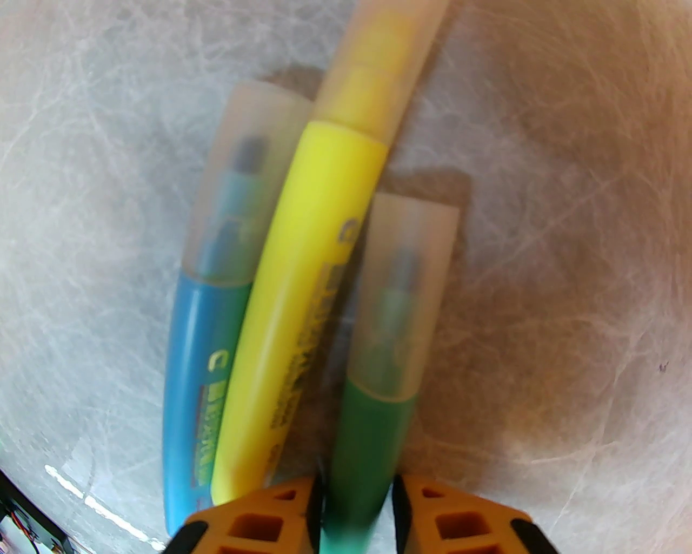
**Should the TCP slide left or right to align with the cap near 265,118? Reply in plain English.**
Easy: left.

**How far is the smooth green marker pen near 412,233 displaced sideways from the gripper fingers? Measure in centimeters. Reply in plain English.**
Should be 0.8 centimeters to the right.

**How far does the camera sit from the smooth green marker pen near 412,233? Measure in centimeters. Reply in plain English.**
It's 6.1 centimeters away.

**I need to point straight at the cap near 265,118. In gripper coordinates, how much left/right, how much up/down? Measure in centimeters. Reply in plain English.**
Move 1.7 centimeters to the left and 8.7 centimeters up.

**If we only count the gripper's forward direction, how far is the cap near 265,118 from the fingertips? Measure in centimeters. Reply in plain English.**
0.8 centimeters or so.

